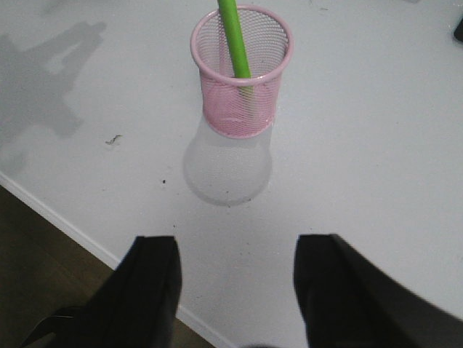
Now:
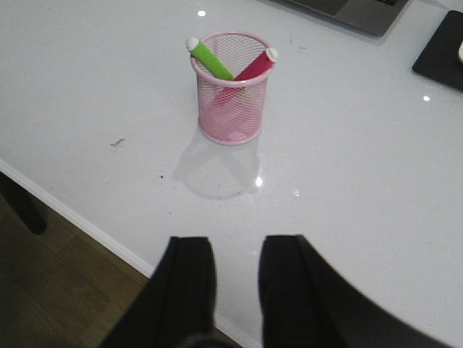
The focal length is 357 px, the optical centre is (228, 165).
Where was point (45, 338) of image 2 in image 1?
[66, 293]
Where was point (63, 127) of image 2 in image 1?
[53, 121]
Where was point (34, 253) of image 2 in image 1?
hidden
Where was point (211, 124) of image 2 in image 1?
[217, 119]
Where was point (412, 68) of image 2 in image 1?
[453, 33]
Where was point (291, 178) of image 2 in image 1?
[308, 178]
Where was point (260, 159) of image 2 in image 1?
[273, 156]
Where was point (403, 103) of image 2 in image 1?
[441, 80]
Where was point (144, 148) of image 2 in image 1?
[143, 145]
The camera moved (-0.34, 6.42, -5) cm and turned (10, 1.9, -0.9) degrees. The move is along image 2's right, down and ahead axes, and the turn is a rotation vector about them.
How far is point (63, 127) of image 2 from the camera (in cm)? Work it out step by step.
In image 1: (53, 121)
Lens distortion: small
Without the rotation = (53, 121) rotated by (-10, -1.9, 0.9) degrees = (40, 180)
Parallax in y = 180 − 127 = 53 px
Pixels from centre = 180 − 165 = 15 px
Depth = (focal length × move down − pixels from centre × move ahead) / parallax = (357 × 6.42 − 15 × (-5)) / 53 = (2291.94 − (-75)) / 53 = 2366.94 / 53 = 44.7 cm
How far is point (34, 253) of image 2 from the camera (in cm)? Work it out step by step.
In image 1: hidden, so can't triangulate
Estimated depth ≈ 117.8 cm
